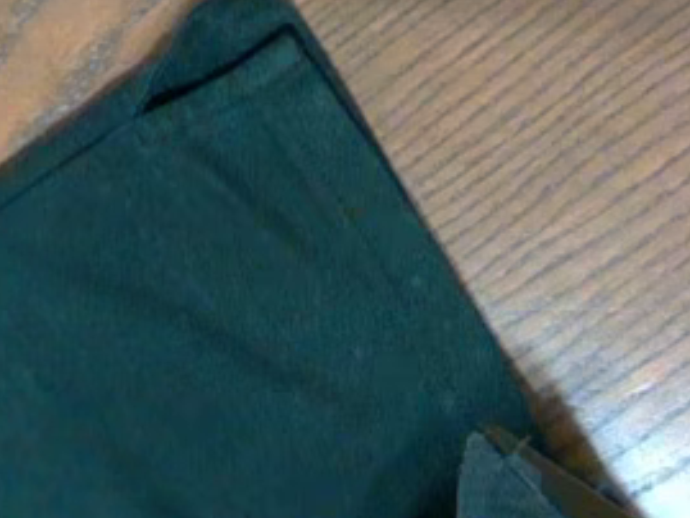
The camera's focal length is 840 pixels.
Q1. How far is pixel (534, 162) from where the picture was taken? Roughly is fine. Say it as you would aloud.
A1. twenty-one centimetres

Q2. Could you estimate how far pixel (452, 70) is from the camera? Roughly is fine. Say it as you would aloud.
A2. twenty-one centimetres

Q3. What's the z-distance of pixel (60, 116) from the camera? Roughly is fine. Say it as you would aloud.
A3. twenty-two centimetres

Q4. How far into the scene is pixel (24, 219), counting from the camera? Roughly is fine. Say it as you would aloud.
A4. twenty-two centimetres

